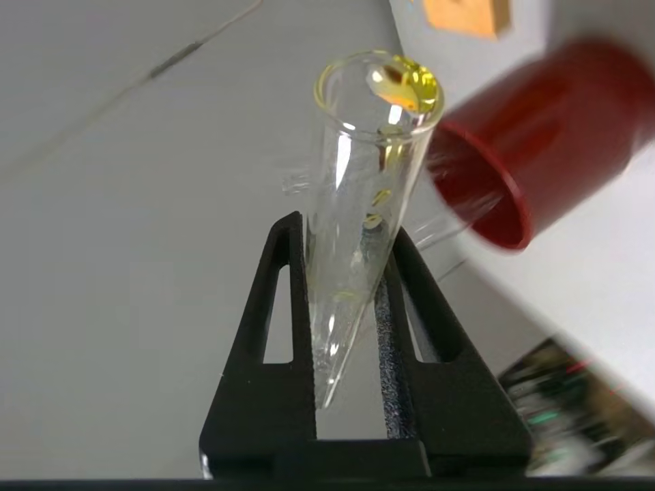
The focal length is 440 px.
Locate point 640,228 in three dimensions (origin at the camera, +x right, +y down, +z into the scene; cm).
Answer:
(19.3, -1.1, 28.2)

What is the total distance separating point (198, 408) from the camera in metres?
0.545

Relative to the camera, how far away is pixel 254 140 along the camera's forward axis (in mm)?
389

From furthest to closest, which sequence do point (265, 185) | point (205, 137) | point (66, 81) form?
point (265, 185)
point (205, 137)
point (66, 81)

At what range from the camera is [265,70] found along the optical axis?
36.1cm

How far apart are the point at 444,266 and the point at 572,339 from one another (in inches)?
7.62

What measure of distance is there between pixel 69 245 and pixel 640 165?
41.1 centimetres

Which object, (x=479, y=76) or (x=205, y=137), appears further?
(x=205, y=137)

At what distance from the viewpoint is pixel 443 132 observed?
237mm

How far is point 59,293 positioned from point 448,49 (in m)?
0.387

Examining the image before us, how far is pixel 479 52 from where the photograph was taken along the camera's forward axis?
308 mm

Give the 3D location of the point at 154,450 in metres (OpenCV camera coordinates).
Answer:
(-0.222, 0.263, 0.550)

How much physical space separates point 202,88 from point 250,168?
0.276 ft

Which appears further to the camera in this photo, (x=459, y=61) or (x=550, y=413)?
(x=550, y=413)

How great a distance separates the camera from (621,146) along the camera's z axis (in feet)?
0.705

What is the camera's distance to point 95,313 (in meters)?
0.408

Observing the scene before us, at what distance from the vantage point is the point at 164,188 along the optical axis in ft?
1.230

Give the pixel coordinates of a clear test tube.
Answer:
[370,157]
